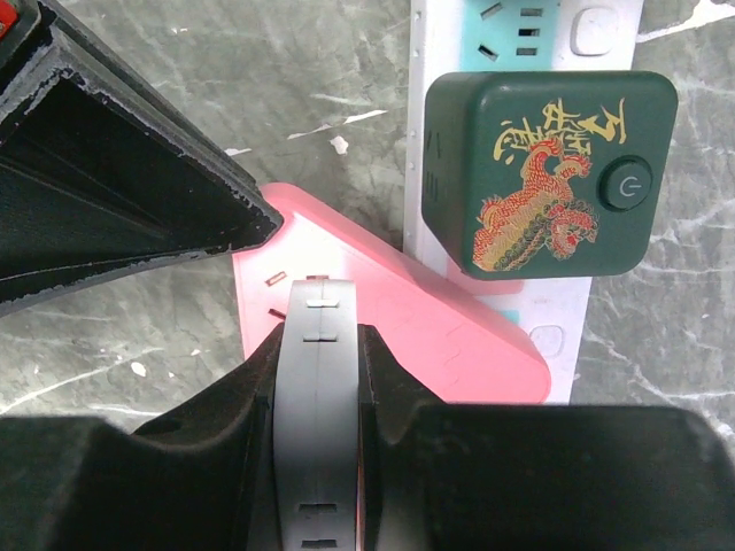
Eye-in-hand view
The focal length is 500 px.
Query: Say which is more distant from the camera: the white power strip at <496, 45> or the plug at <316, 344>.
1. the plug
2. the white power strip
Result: 2
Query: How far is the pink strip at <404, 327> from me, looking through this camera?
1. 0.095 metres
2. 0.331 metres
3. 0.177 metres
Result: 3
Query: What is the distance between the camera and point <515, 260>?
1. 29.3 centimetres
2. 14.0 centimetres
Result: 2
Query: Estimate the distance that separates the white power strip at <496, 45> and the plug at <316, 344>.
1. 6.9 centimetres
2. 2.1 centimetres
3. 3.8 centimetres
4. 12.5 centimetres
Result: 4
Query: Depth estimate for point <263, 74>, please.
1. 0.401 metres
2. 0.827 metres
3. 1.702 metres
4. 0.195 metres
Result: 4
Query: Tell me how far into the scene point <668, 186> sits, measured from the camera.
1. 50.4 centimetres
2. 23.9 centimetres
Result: 2
